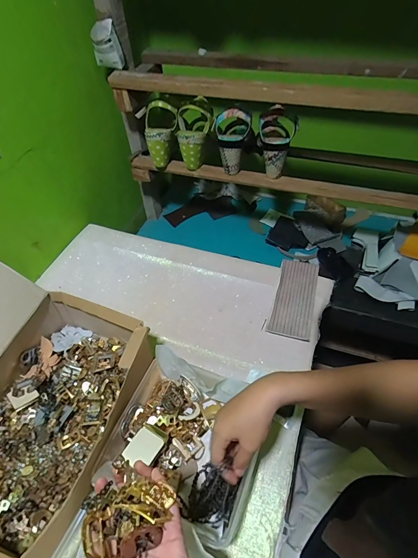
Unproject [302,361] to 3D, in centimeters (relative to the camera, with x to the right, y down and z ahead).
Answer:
(17.4, 15.4, 59.3)

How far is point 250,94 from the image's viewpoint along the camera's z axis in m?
0.62

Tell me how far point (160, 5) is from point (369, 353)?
1176 millimetres

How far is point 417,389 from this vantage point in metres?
0.33

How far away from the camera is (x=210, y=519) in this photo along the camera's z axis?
41.4 cm

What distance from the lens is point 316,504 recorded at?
0.38 meters

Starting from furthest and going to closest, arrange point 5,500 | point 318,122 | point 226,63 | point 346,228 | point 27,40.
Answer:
point 346,228
point 318,122
point 226,63
point 27,40
point 5,500

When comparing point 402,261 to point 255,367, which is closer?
point 255,367

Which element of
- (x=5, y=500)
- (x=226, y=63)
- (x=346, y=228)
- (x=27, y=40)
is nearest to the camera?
(x=5, y=500)

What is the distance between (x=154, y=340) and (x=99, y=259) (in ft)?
0.83

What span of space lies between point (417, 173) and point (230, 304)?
569 millimetres

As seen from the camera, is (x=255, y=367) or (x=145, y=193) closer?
(x=255, y=367)

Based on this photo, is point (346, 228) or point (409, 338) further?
point (346, 228)

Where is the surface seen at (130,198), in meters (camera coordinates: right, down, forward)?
(-0.232, -0.238, 0.935)

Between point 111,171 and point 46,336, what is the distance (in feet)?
1.53

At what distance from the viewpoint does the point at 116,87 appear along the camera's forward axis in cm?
68.8

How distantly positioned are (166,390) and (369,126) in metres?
0.78

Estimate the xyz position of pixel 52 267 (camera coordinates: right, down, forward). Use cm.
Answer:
(-35.3, -2.5, 71.7)

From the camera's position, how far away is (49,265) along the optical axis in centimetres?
72.1

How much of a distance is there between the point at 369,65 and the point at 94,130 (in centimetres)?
59.6

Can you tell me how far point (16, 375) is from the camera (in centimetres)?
53.3

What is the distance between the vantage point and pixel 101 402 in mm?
506

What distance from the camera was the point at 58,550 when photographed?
0.42 m
